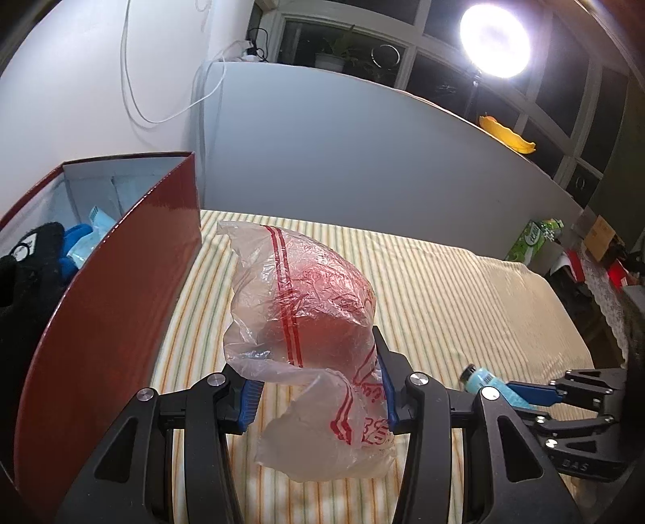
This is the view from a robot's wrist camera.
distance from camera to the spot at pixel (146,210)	116 mm
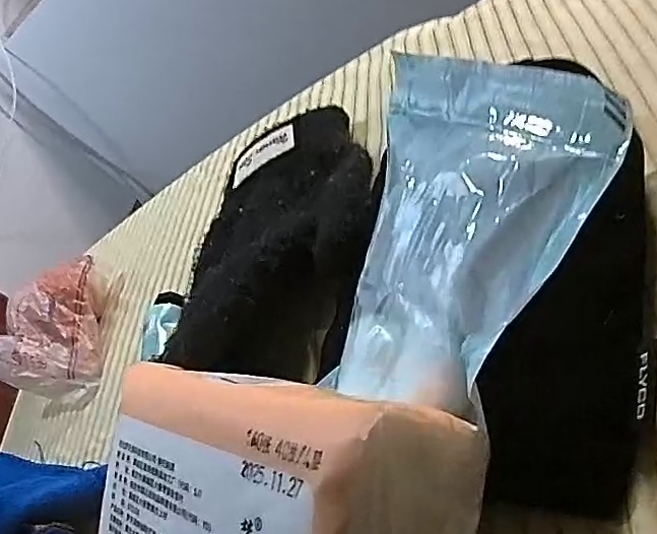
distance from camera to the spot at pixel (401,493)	102 mm
